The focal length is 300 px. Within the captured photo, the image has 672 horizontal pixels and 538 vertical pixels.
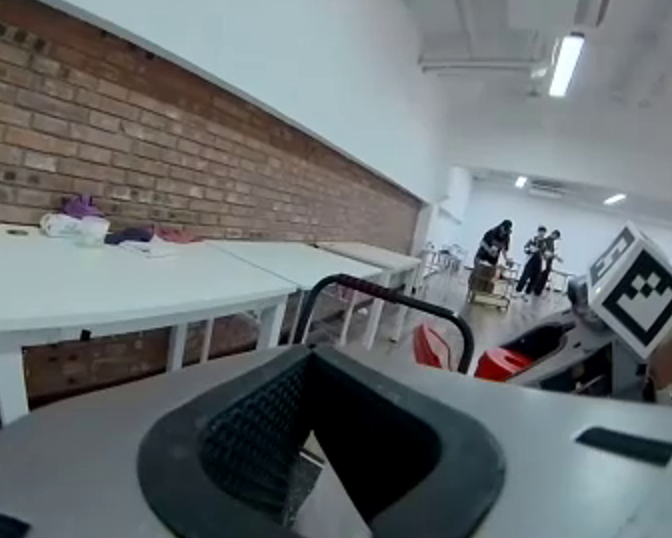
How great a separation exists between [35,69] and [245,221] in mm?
1107

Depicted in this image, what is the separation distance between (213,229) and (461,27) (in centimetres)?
298.7

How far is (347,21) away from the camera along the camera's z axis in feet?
4.734

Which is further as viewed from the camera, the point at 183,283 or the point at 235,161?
the point at 235,161

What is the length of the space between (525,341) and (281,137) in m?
1.515

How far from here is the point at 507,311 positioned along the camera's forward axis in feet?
15.329

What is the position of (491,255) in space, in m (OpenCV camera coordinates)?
(2.456, -0.155, 4.599)

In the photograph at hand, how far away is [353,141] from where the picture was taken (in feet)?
6.270

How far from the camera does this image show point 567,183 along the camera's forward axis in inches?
140.96

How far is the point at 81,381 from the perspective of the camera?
95.8 cm

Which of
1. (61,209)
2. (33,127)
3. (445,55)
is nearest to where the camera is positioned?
(33,127)

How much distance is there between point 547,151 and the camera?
11.669 feet

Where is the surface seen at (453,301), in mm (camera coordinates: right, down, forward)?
(1807, 529, 4656)

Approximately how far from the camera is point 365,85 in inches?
72.44

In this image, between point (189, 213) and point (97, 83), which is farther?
point (189, 213)

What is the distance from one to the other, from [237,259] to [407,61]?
251.2cm

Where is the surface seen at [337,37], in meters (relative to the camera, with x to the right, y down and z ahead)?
(0.034, -1.331, 1.416)

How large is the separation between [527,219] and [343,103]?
5.551 m

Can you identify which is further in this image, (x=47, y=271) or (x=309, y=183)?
(x=309, y=183)

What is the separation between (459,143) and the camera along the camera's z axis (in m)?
4.106

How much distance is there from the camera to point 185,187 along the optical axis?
1.110 metres

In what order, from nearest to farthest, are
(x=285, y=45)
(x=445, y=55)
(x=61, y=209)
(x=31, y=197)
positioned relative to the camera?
(x=31, y=197), (x=61, y=209), (x=285, y=45), (x=445, y=55)

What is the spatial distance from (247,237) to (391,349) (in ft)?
5.222
